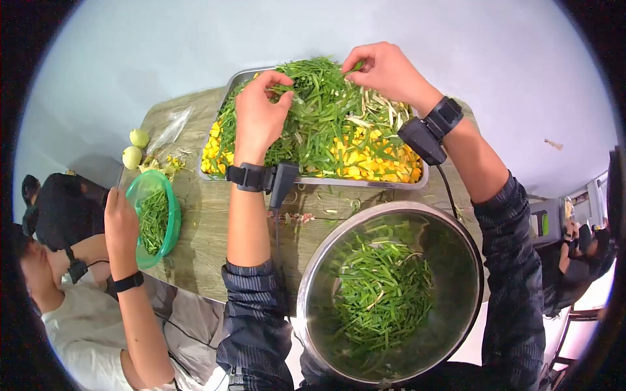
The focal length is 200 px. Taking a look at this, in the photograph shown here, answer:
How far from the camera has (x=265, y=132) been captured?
24.1 centimetres

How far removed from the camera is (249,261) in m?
0.270

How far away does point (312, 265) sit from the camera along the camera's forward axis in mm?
255

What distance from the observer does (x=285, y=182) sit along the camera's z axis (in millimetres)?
285

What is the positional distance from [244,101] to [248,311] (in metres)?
0.298

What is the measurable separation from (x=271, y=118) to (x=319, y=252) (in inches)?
7.45

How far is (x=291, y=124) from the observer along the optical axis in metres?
0.354

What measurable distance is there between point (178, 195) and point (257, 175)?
1.065 feet

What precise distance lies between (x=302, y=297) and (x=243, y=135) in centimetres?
22.5

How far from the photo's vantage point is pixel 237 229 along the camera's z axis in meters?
0.263

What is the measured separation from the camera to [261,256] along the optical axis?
0.283 meters

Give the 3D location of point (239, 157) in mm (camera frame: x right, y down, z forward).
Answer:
(-101, -52, 242)

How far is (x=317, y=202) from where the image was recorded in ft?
1.307

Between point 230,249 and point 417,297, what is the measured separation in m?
0.342

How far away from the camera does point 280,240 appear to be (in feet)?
1.241

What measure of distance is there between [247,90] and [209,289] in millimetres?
400

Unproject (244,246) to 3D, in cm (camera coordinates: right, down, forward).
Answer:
(-10.4, 7.0, 26.7)

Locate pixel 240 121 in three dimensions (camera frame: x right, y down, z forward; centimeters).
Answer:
(-10.6, -10.4, 24.5)
